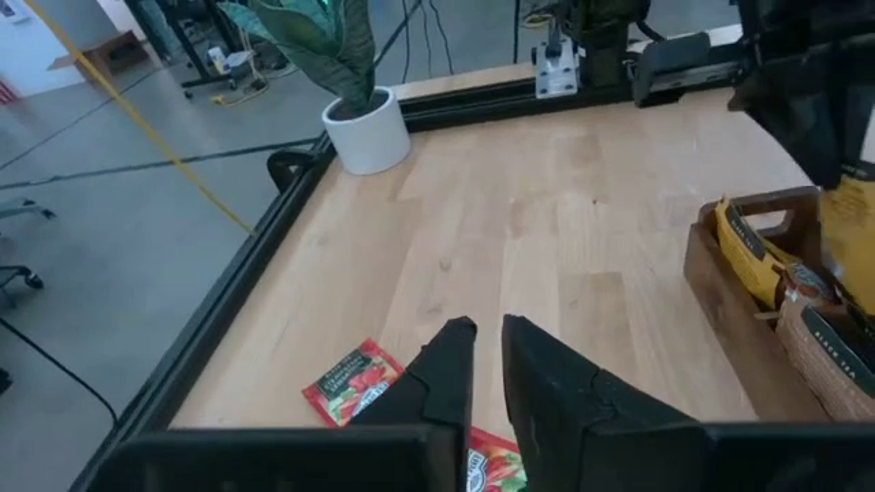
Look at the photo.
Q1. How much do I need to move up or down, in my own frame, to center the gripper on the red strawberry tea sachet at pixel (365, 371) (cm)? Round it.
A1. down by 14 centimeters

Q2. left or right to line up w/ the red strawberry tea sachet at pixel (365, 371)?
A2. left

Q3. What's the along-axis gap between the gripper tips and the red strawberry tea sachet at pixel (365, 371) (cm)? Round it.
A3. 18 centimeters

